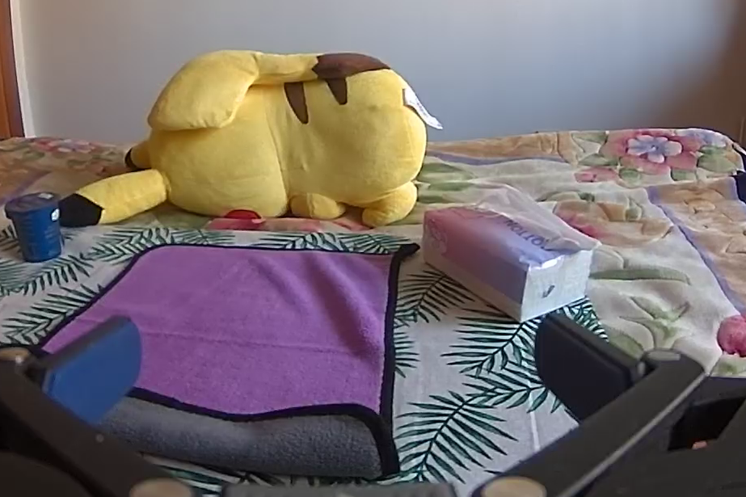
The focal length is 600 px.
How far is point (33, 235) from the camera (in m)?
0.599
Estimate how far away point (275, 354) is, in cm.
44.4
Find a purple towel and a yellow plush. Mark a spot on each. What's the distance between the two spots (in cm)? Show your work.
Purple towel: at (246, 333), depth ≈ 47.5 cm
Yellow plush: at (272, 136), depth ≈ 77.5 cm
Offset across the image ≈ 18.3 cm
Depth offset = 77.5 - 47.5 = 30.0 cm
Distance = √(offset across the image² + depth offset²) = √(18.3² + 30.0²) = 35.1 cm
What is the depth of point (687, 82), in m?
1.604
